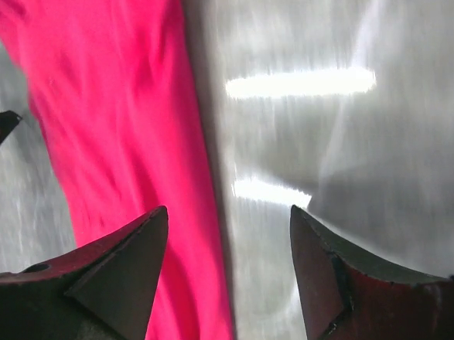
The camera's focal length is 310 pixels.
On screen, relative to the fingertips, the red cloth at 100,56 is higher.
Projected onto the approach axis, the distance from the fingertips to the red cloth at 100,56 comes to 10 centimetres.
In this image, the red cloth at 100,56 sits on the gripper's left.
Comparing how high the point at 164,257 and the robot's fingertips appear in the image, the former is lower.
